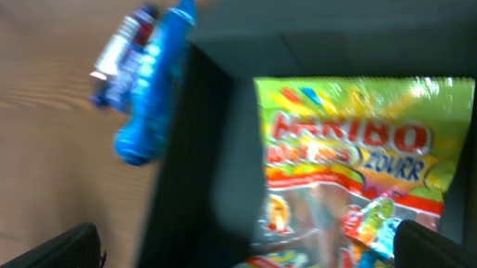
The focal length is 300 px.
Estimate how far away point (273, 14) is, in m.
0.209
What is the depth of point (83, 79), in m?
0.420
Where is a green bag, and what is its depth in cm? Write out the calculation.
Position in the image: (352, 193)
Edge pixels: (264, 172), (443, 206)
Apparent span = sqrt((443 - 264)^2 + (206 - 172)^2) = 182 px
Real span ≈ 11.9 cm
Depth = focal length * real span / apparent span = 300 * 11.9 / 182 = 19.6 cm
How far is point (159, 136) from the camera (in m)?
0.300
